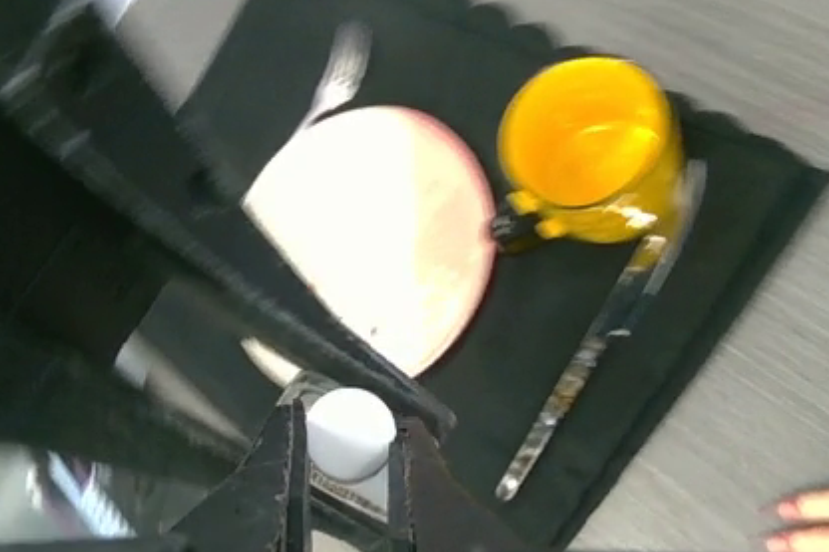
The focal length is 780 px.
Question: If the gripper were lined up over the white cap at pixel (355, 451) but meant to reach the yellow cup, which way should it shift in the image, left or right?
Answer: right

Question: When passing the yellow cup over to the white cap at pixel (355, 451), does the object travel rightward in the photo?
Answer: no

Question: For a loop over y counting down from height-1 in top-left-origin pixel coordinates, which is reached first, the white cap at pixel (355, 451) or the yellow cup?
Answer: the white cap

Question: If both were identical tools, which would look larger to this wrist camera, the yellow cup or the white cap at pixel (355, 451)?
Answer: the white cap

